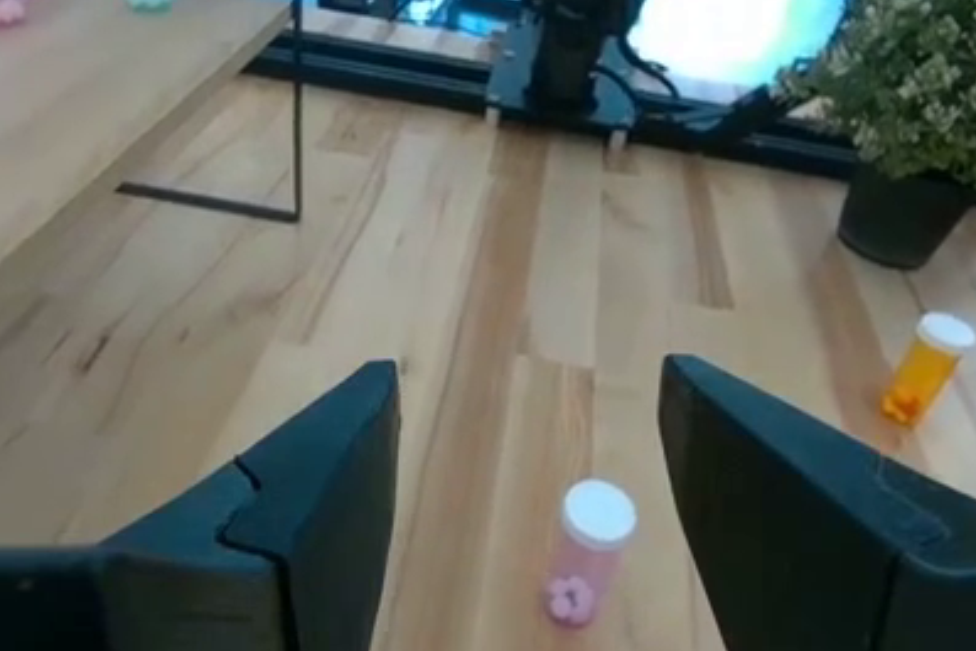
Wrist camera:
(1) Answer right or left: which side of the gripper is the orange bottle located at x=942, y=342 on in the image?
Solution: Right.
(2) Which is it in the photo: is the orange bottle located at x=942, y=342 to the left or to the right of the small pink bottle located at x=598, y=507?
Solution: Right.
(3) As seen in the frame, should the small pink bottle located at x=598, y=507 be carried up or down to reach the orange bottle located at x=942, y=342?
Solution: Up.
